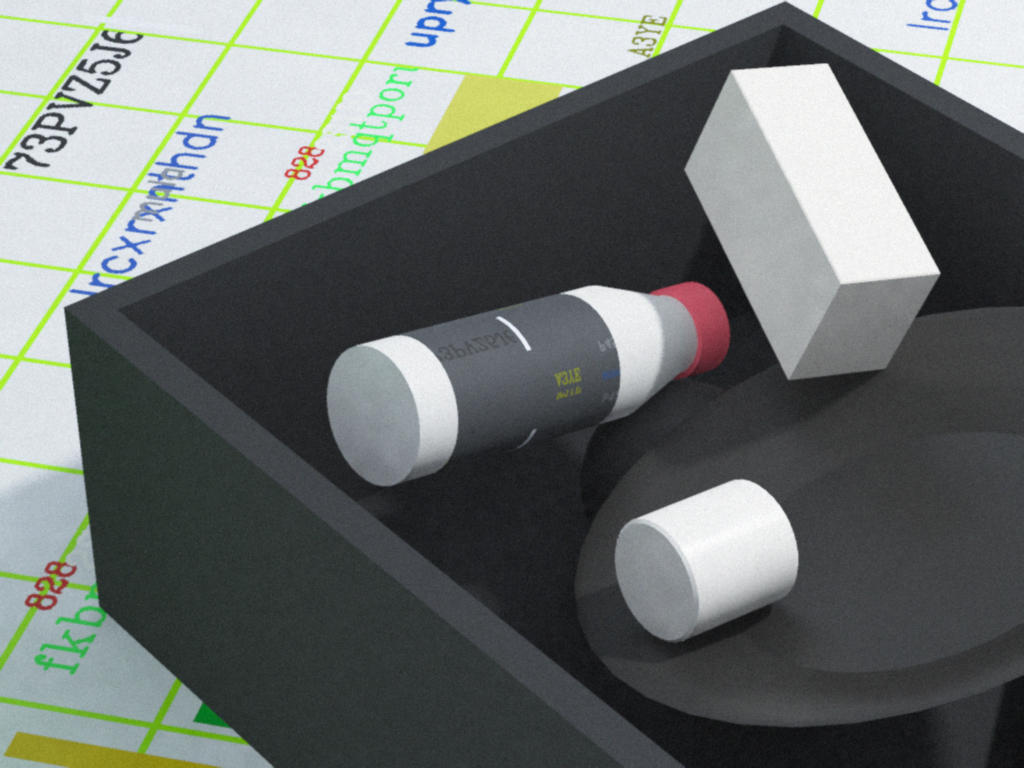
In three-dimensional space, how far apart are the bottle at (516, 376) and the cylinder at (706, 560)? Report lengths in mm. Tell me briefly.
Somewhere around 94 mm.

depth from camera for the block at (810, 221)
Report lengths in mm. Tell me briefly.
986 mm from the camera.

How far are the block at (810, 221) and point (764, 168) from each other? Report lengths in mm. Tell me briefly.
They're about 30 mm apart.

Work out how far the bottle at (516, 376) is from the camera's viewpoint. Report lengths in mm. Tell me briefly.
The depth is 978 mm.

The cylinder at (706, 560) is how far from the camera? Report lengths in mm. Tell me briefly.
922 mm or so.

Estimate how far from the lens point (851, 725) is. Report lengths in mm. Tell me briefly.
Point (851, 725) sits about 1005 mm away.

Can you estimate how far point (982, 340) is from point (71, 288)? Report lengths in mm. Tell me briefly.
Somewhere around 374 mm.

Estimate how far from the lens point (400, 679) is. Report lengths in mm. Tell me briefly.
Close to 903 mm.

